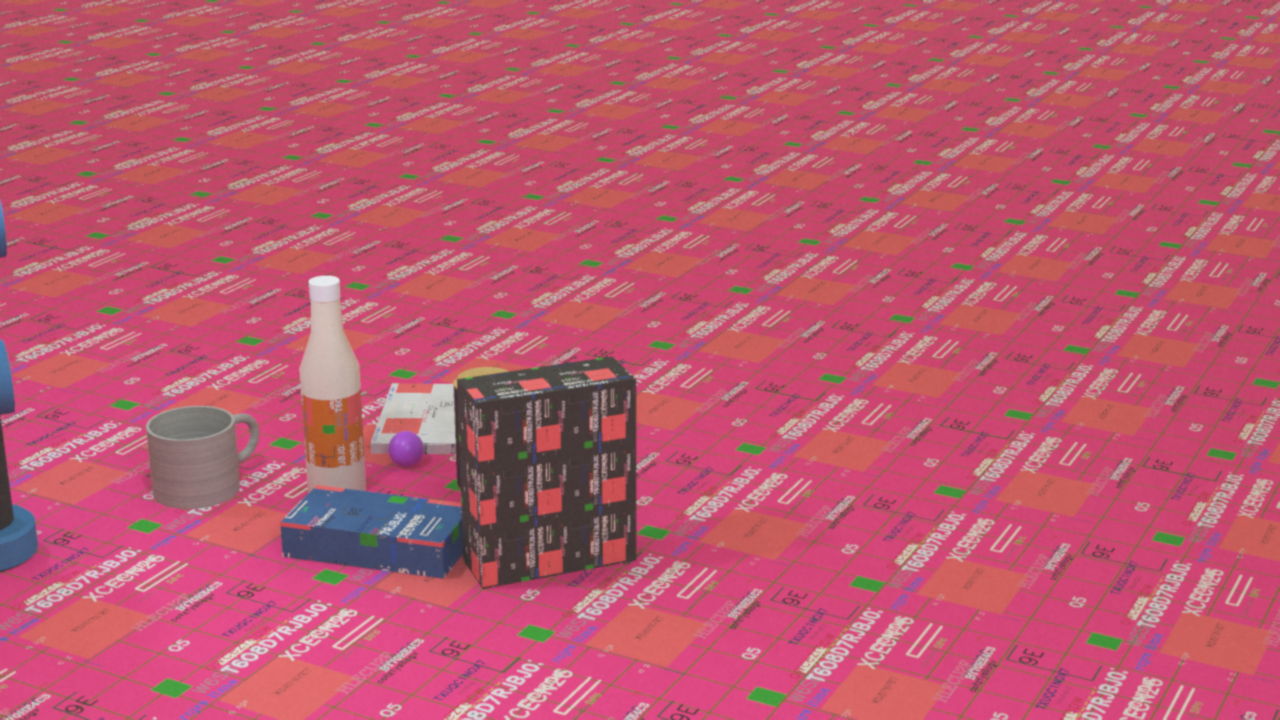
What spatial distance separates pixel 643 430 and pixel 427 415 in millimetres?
241

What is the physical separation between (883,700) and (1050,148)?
69.78 inches

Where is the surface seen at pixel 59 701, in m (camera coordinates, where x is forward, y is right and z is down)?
(1.683, -0.491, 0.289)

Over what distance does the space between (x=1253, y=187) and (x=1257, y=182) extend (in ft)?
0.099

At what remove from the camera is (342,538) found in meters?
1.899

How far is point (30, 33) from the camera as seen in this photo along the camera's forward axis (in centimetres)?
406.1

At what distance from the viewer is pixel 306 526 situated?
190.5 cm

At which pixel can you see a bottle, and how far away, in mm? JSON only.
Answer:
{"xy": [331, 395], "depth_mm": 1993}

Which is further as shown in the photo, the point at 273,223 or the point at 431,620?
the point at 273,223

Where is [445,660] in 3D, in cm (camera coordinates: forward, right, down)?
(174.6, -17.1, 26.4)

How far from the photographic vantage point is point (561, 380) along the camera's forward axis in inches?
72.58

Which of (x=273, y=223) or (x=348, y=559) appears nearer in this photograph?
(x=348, y=559)

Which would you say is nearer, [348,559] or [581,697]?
[581,697]

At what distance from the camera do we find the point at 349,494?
6.452 ft

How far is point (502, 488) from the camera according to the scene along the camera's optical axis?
1.836 m

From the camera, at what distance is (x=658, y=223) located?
9.511 feet

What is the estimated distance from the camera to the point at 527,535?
1.864 meters

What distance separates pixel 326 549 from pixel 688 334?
711 millimetres
